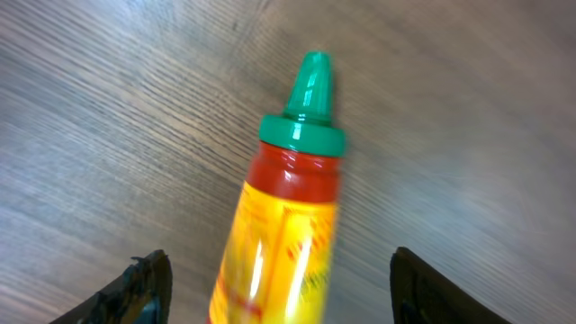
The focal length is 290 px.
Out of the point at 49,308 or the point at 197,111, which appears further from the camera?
the point at 49,308

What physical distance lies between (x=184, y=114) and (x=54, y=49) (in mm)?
69

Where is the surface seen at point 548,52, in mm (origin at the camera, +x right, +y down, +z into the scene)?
(142, -60, 157)

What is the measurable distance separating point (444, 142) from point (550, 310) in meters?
0.160

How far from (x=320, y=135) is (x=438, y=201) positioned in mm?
102

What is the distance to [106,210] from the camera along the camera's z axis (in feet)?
0.553

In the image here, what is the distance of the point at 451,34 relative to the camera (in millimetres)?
152

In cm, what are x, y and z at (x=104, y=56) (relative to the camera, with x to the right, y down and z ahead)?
(-9.3, -5.4, 14.6)

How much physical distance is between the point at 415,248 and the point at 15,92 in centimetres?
24.3

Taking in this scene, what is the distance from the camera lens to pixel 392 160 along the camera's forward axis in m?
0.170

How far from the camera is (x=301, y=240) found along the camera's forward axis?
12.4cm

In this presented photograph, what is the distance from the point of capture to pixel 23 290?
180 mm

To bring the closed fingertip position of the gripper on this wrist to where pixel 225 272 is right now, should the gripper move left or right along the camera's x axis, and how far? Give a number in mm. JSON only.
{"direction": "left", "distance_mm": 29}

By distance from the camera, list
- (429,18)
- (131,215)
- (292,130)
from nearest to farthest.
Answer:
1. (292,130)
2. (429,18)
3. (131,215)

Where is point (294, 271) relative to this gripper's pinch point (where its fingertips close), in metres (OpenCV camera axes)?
(0.004, 0.013, 0.030)

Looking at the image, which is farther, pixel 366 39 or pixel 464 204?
pixel 464 204

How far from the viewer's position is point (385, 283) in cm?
19.5

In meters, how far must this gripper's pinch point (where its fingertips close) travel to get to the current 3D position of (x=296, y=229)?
0.028

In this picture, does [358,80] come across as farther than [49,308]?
No

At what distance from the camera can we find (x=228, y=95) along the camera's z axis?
155 mm

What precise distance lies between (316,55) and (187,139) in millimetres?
81

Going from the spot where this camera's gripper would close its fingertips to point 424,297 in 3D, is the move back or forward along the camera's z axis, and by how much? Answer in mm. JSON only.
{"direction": "back", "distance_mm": 28}

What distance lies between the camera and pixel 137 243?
176 mm

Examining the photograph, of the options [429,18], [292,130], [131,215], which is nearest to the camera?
[292,130]

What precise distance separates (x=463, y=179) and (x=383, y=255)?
2.68 inches

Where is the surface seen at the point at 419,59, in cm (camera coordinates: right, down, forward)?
(7.0, -5.5, 15.5)

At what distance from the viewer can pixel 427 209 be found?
7.12 inches
